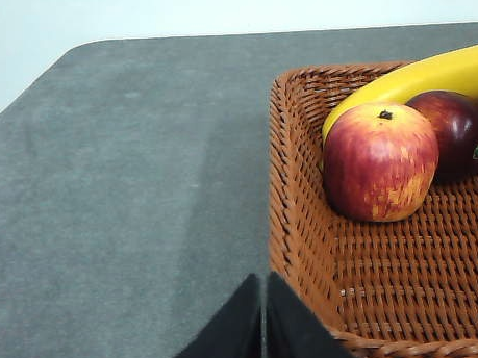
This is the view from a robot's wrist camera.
<question>Estimate the true distance between the apple at (379, 147) and the wicker basket at (460, 297).</question>
<answer>about 9.3 centimeters</answer>
<question>how wide the apple at (379, 147) is?</question>
<answer>about 6.8 centimeters</answer>
<question>Depth reading at the wicker basket at (460, 297)?</question>
<answer>about 25.7 centimeters</answer>
<question>So how far away from us is the apple at (379, 147) in this picture?</question>
<answer>about 27.2 centimeters</answer>
